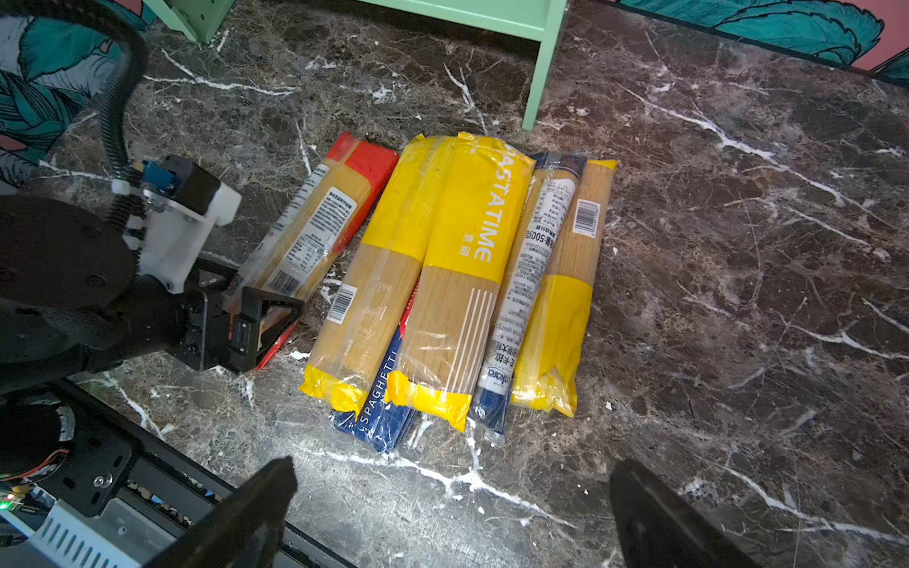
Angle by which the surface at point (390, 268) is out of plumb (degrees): 86°
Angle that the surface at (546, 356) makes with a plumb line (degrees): 88°
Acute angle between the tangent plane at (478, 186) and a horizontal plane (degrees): 7°
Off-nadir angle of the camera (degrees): 16°
